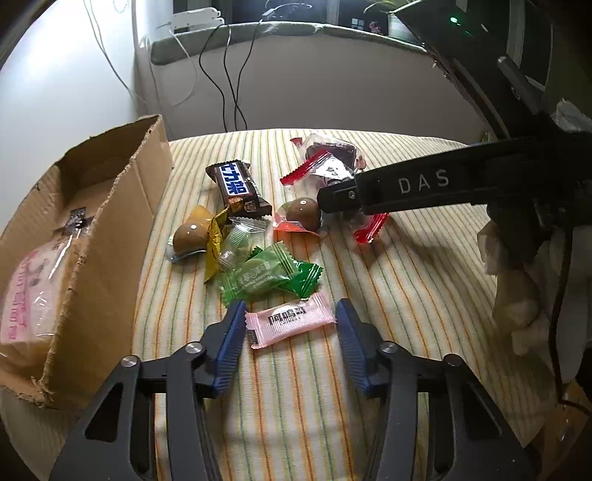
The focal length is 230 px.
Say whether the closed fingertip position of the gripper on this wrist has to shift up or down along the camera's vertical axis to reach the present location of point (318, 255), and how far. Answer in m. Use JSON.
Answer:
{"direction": "up", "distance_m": 0.027}

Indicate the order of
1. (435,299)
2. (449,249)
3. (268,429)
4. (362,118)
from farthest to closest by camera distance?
(362,118) > (449,249) > (435,299) > (268,429)

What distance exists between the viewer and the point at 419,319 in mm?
118

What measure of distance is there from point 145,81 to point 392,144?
621 millimetres

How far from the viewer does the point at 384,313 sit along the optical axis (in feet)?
0.399

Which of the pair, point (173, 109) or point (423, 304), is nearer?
point (423, 304)

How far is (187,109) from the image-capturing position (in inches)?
19.57

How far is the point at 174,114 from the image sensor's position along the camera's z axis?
0.498 metres

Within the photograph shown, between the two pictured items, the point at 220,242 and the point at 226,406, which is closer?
the point at 226,406

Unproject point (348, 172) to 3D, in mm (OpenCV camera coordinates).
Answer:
(42, -53, 159)

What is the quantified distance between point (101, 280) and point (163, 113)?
620 mm

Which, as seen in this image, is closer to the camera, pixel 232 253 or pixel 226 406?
pixel 226 406

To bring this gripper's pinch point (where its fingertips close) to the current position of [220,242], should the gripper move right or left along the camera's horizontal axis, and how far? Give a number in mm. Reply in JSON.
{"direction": "left", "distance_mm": 43}

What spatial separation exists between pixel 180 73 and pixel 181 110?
0.370 ft

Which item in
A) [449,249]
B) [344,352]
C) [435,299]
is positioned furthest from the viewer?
[449,249]

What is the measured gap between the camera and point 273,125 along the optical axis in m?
0.569

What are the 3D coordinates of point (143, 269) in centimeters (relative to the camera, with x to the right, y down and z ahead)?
(-10.6, 1.8, 13.7)

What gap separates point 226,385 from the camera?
0.072 metres

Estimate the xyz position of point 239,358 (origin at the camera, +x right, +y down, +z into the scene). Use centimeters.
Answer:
(-2.6, 5.8, 10.3)

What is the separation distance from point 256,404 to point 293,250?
0.323 ft

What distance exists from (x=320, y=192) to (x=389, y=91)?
597mm

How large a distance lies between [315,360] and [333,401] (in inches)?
0.96

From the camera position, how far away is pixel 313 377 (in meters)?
0.098

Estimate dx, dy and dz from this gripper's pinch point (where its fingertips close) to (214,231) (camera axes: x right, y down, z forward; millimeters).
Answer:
(-47, -43, 2)

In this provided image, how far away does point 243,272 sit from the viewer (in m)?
0.129

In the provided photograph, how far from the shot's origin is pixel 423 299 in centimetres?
12.7

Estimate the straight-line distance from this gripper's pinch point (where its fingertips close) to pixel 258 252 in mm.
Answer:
39
